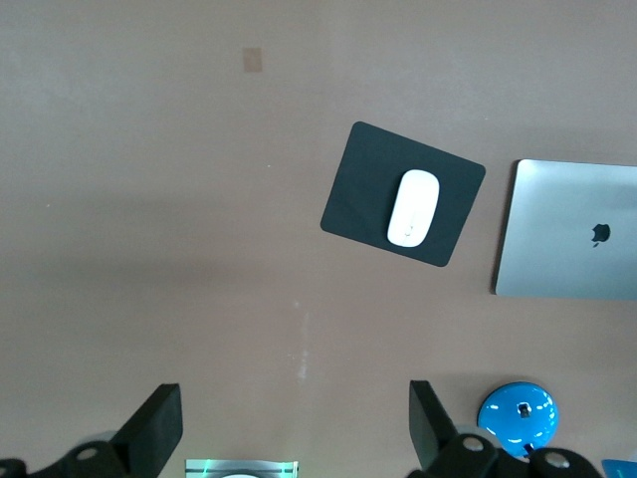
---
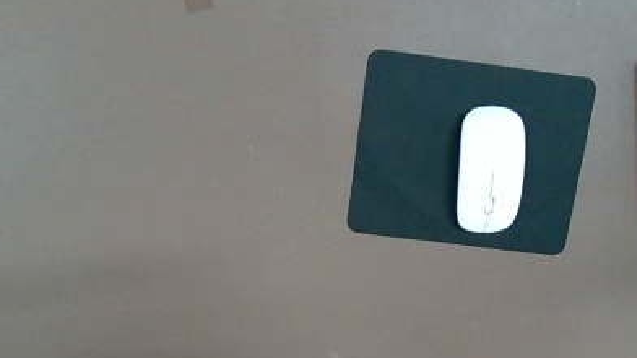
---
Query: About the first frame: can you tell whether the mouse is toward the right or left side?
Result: right
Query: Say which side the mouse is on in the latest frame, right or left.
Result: right
